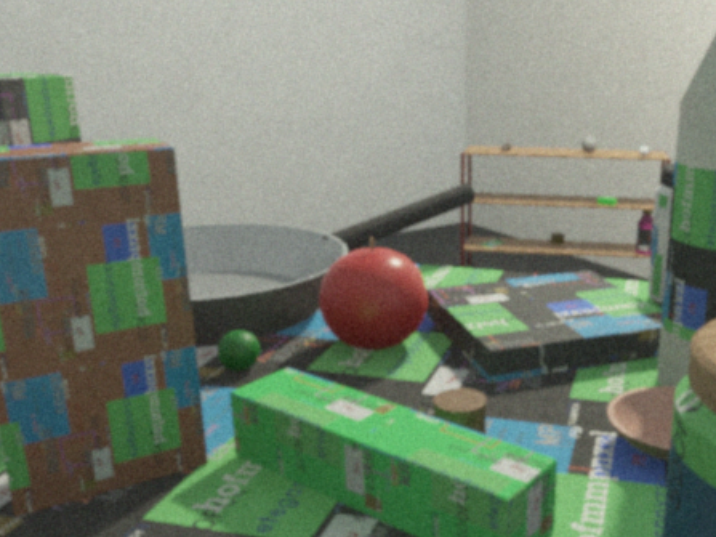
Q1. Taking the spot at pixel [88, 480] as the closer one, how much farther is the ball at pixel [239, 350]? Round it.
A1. My estimate is 13 cm.

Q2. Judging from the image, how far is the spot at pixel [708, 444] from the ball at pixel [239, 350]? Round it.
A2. About 39 cm.

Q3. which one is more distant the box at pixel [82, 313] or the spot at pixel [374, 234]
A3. It would be the spot at pixel [374, 234].

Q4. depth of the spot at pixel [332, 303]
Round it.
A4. I'd estimate 57 cm.

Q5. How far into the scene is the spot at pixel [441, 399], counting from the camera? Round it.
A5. The camera is 44 cm from the spot at pixel [441, 399].

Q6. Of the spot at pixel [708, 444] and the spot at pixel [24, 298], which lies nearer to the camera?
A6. The spot at pixel [708, 444] is closest.

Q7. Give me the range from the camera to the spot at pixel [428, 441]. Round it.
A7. I'd say 38 cm.

